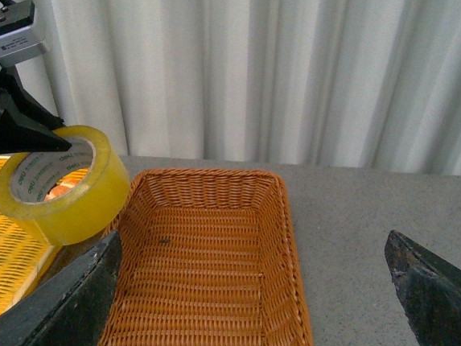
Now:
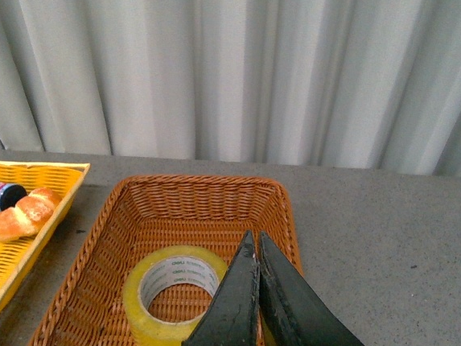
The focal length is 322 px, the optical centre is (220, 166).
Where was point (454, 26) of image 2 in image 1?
[431, 40]
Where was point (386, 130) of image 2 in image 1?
[376, 133]
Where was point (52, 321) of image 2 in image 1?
hidden
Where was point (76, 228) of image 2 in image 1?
hidden
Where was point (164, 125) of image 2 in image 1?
[176, 128]
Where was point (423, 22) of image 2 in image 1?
[404, 36]
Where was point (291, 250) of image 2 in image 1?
[286, 228]
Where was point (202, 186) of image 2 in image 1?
[210, 178]
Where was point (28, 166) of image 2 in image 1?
hidden
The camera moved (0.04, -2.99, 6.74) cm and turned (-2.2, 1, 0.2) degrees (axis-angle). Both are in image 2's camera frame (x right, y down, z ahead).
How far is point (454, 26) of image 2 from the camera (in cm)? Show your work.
In image 1: (431, 40)
Lens distortion: small
With the camera's turn undone = (431, 40) rotated by (2.2, -1, -0.2) degrees = (426, 26)
Shift in x = 426 − 454 = -28 px
Pixels from centre = 426 − 220 = 206 px
Depth = (focal length × move right − pixels from centre × move ahead) ÷ shift = (322 × 0.04 − 206 × 6.74) ÷ (-28) = (12.88 − 1388.44) ÷ (-28) = -1375.56 ÷ (-28) = 49.1 cm
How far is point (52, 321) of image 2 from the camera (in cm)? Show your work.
In image 1: hidden, so can't triangulate
Estimated depth ≈ 28.0 cm
